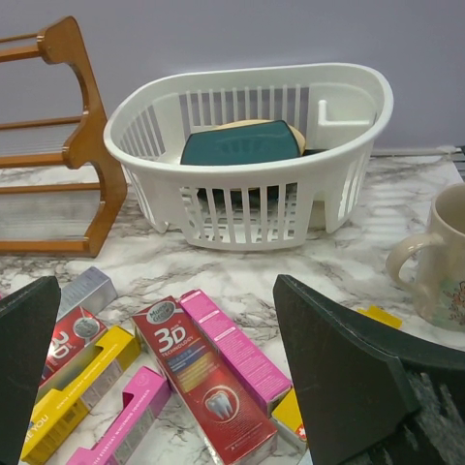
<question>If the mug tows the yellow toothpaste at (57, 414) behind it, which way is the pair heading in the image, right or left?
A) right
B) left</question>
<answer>A)</answer>
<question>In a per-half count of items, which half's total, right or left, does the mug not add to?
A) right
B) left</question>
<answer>B)</answer>
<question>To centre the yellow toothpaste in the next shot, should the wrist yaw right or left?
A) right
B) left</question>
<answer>B)</answer>
